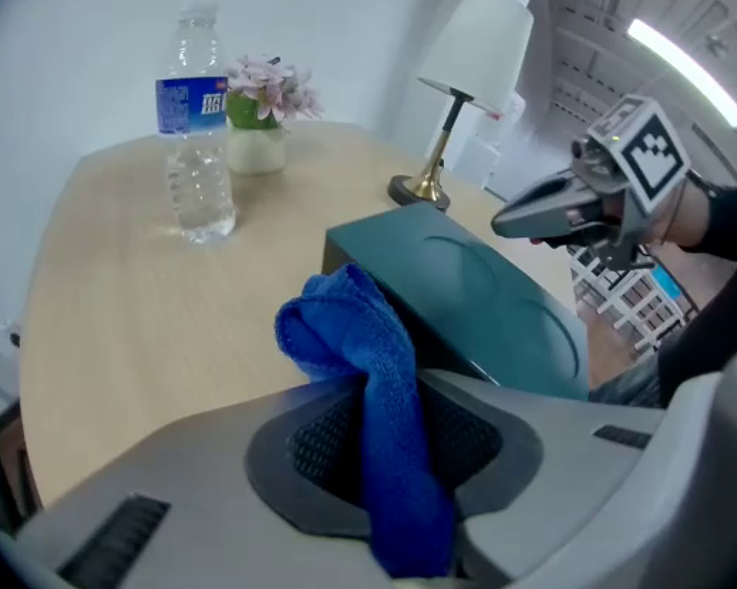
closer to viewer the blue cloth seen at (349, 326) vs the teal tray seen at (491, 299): The blue cloth
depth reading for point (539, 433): 4.6 cm
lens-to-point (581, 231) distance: 14.9 cm
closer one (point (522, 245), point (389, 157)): Point (522, 245)
